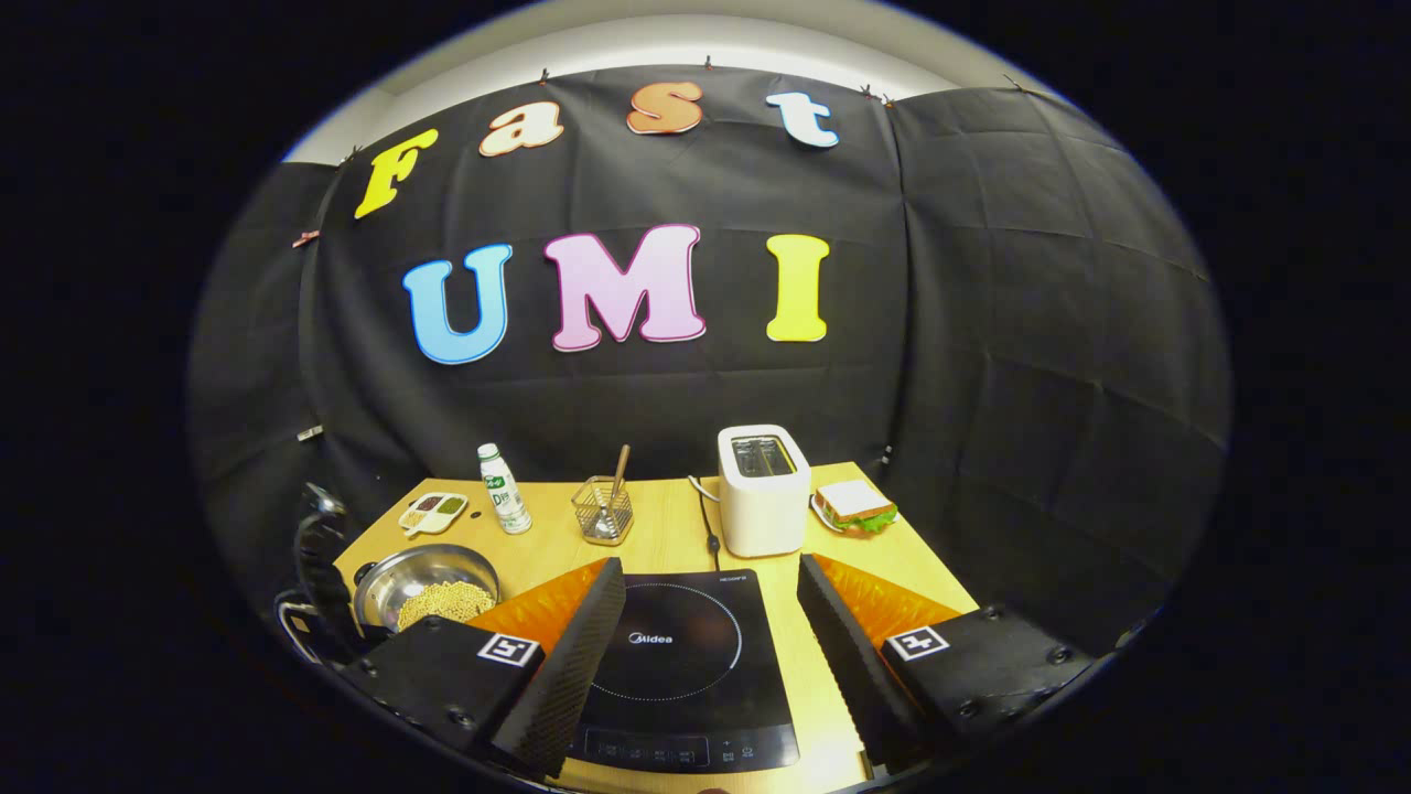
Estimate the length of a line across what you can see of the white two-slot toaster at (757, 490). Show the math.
True span ≈ 13.1 cm
Opposite edges: (720, 491), (810, 489)
Apparent span = √((810 - 720)² + (491 - 489)²) = 90 px
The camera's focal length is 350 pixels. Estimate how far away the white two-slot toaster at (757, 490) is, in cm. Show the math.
Depth = focal length × true span / apparent span = 350 × 13.1 / 90 = 50.9 cm
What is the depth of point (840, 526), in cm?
53.7
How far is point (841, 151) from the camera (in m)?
0.756
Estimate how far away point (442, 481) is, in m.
0.801
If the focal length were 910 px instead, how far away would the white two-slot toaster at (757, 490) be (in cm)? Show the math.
Depth = focal length × true span / apparent span = 910 × 13.1 / 90 = 132.5 cm
